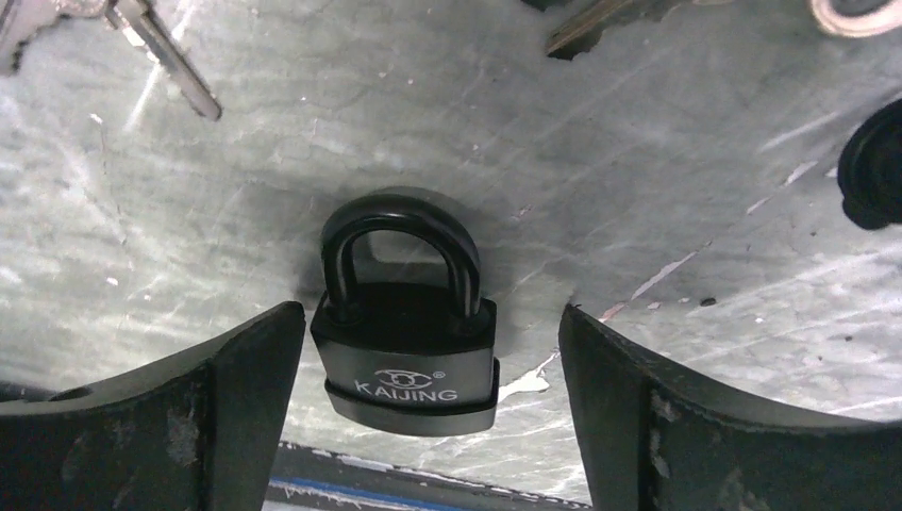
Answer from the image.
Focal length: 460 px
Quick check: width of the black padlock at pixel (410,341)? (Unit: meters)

0.054 m

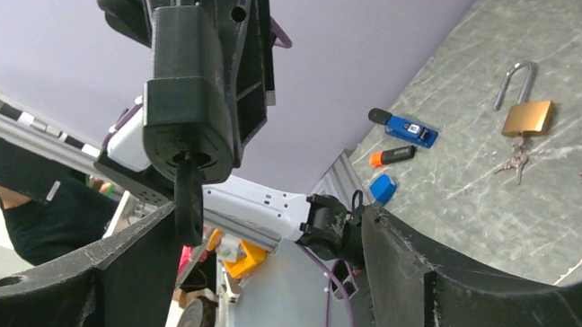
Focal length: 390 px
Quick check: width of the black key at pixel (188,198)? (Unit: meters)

0.010 m

